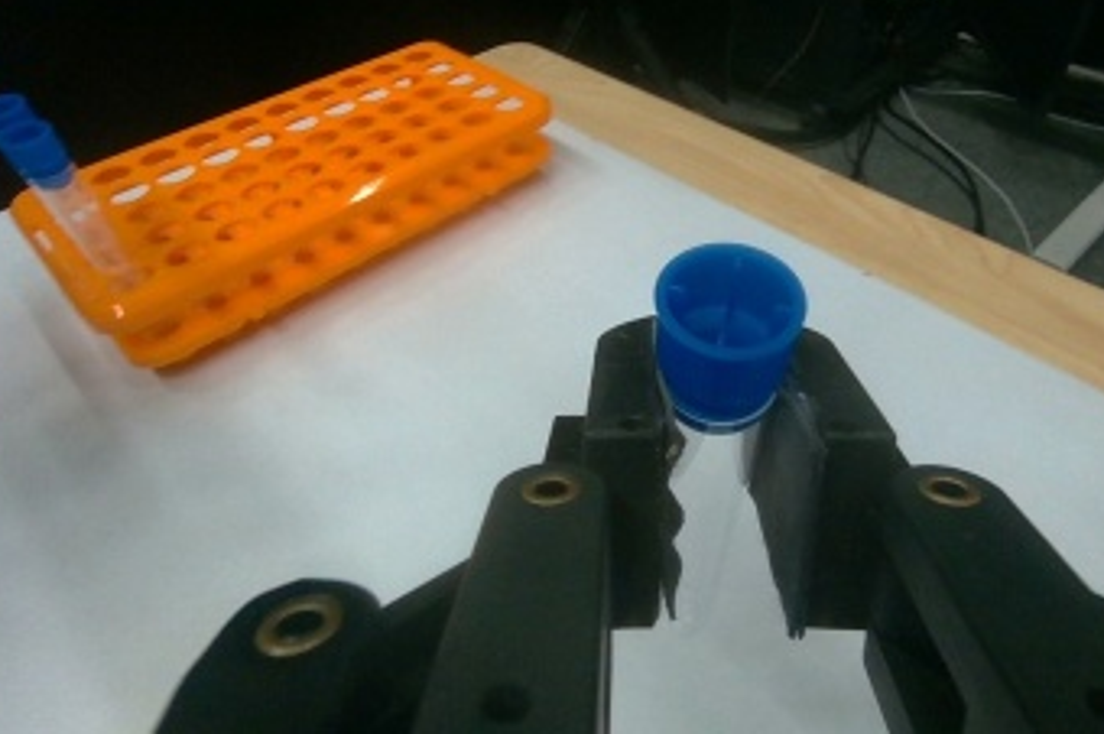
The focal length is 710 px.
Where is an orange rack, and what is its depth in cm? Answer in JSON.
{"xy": [300, 183], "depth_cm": 33.8}
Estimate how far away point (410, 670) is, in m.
0.06
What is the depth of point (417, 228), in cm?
36.7
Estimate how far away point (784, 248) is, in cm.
37.3
